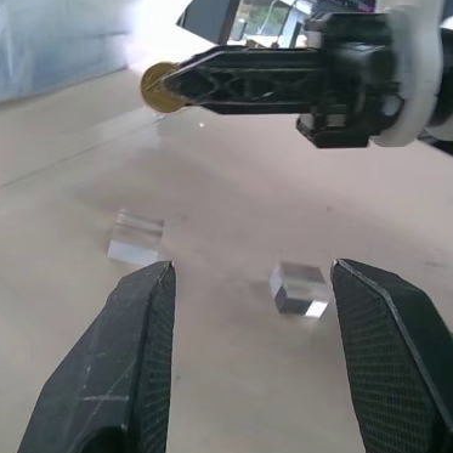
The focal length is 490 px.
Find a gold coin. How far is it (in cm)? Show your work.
Position in the image: (157, 102)
Edge pixels: (156, 64), (166, 113)
Apparent span = sqrt((166 - 156)^2 + (113 - 64)^2) = 50 px
Actual span: about 2.7 cm
Distance from the camera = focal length * actual span / apparent span = 490 * 2.7 / 50 = 26.5 cm
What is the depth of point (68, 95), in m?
0.45
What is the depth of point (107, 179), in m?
0.35
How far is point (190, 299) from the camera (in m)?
0.28
